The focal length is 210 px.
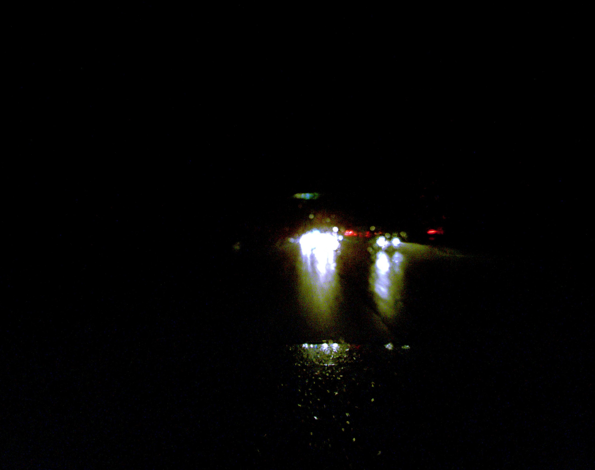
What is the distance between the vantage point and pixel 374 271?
8.87 meters

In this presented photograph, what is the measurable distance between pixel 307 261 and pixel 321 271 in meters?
3.61

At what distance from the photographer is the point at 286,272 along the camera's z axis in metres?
9.35

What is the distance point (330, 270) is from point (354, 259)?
4.42 meters

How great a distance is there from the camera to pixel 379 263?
11.2 meters

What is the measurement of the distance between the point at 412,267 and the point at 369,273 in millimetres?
2543

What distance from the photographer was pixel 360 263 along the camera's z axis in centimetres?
1132

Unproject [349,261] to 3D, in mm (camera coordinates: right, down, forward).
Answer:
(2984, 1415, 12300)

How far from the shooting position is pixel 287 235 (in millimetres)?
57905

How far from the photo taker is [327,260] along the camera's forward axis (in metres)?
13.1

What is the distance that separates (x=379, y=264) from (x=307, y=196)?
37.6 feet

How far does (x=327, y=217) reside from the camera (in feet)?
9.36

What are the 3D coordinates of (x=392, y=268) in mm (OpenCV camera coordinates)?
(4303, 1415, 9618)

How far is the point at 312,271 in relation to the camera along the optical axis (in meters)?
9.61

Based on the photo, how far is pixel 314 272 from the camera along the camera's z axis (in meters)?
9.41

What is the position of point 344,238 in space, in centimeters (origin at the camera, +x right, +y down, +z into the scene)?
(1254, 31, 5741)
